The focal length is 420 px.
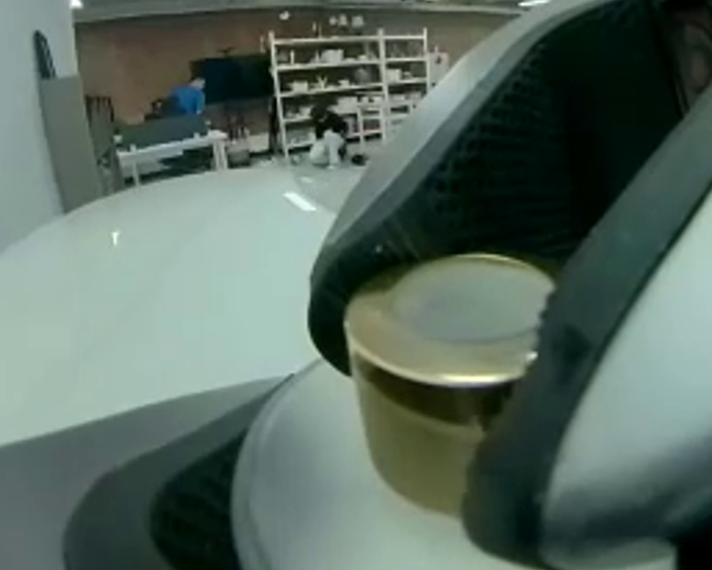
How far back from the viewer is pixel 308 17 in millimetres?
4251

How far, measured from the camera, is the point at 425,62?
4384 millimetres

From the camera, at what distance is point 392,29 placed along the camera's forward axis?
166.77 inches

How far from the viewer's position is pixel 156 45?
13.840 ft

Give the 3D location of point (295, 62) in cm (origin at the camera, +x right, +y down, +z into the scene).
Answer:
(-78.9, -245.6, 436.7)

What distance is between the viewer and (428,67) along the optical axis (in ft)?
14.502

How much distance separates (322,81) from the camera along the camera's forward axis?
450.0cm

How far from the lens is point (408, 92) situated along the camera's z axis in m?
4.518

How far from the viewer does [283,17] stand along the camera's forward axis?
4.255 meters

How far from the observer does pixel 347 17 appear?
407.7cm
